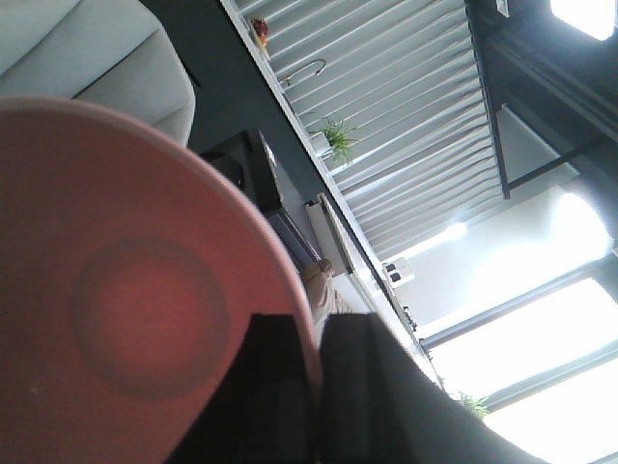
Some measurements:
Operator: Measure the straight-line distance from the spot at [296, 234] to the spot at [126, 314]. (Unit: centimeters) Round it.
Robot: Around 170 centimeters.
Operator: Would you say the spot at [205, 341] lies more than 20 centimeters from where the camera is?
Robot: Nope.
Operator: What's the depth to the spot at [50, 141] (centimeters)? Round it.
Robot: Around 12 centimeters.
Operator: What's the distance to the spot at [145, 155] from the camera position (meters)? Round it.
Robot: Around 0.12 meters.
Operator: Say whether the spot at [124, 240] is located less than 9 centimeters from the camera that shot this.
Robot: Nope.
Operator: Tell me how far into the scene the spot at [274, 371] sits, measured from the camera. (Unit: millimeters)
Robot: Around 88 millimeters.
